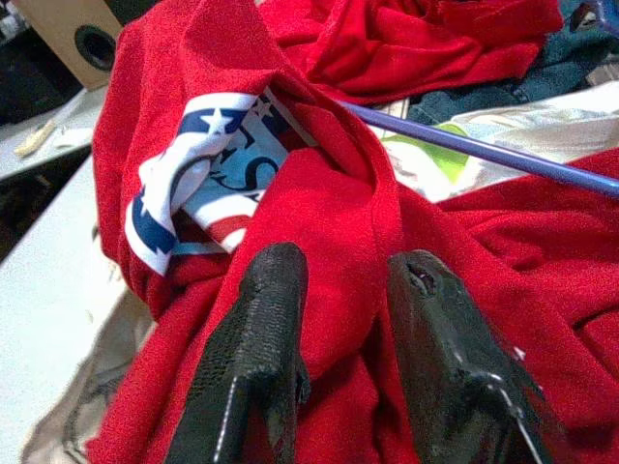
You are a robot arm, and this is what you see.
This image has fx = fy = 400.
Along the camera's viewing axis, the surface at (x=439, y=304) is 0.070 metres out.
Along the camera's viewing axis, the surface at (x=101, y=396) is 0.234 metres out.
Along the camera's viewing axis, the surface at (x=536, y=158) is 0.165 metres out.
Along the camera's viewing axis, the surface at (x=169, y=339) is 0.166 metres out.
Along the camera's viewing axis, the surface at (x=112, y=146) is 0.228 metres out.
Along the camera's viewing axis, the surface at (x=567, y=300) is 0.143 metres out.
